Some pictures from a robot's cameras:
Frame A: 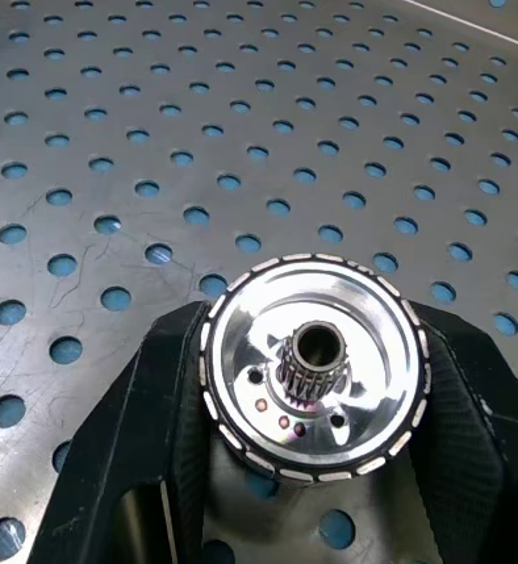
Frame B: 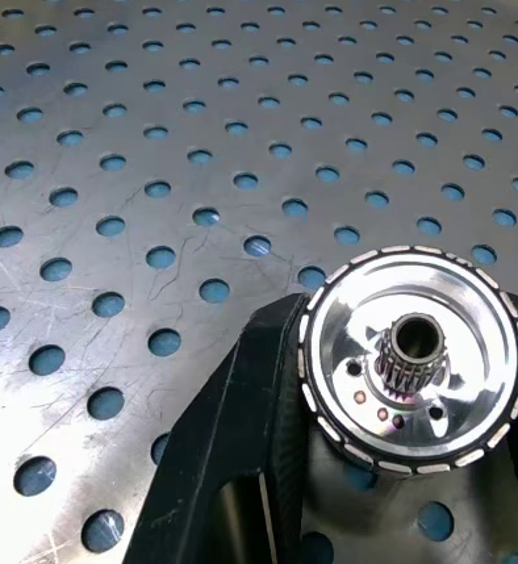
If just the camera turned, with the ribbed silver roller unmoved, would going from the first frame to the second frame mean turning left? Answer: yes
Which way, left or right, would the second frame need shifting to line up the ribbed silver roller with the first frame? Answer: left
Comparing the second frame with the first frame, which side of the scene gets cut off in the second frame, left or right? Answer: right
